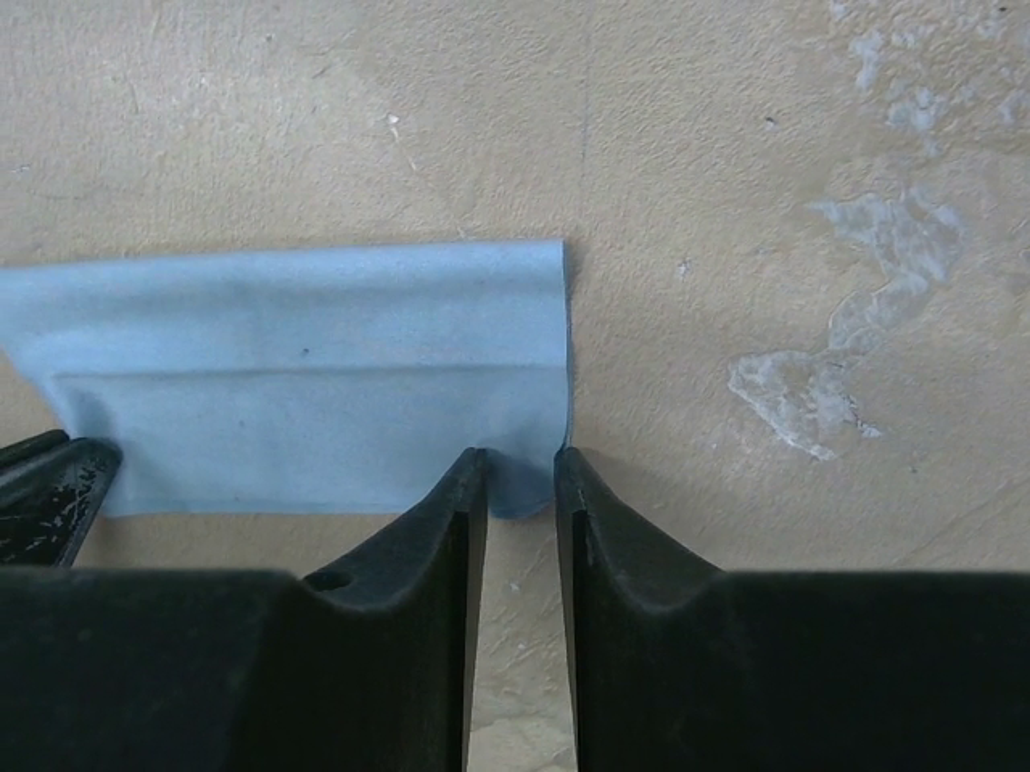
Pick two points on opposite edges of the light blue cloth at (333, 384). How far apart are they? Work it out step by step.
Actual span ≈ 13.2 cm
Edges: (42, 392), (566, 378)
Span in pixels = √((566 − 42)² + (392 − 378)²) = 524 px
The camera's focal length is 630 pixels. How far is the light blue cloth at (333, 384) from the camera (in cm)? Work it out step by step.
Distance from the camera = focal length × actual span / span in pixels = 630 × 13.2 / 524 = 15.9 cm
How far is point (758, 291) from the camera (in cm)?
13.4
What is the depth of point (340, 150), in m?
0.131
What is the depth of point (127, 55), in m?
0.128
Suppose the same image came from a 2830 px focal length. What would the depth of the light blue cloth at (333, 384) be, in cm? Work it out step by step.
Distance from the camera = focal length × actual span / span in pixels = 2830 × 13.2 / 524 = 71.3 cm
